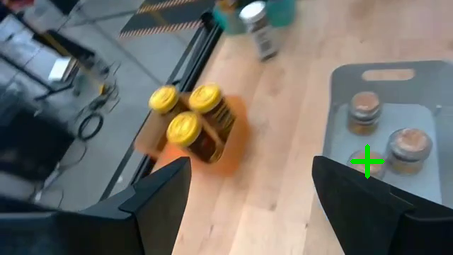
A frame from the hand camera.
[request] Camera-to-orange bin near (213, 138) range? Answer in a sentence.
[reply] From the lens, the orange bin near (213, 138) is about 36.1 cm away.
